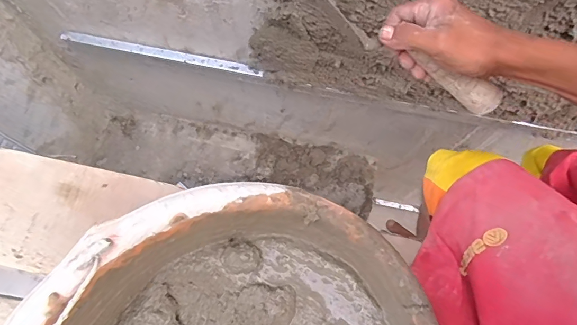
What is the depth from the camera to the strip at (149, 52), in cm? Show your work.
Edge pixels: (61, 34), (262, 72)
Actual span parallel to the image plane ≈ 38.8 cm
Span in pixels = √((262 − 61)² + (72 − 34)²) = 205 px
Focal length ≈ 380 px
Distance = focal length × actual span ÷ span in pixels = 380 × 38.8 ÷ 205 = 71.9 cm
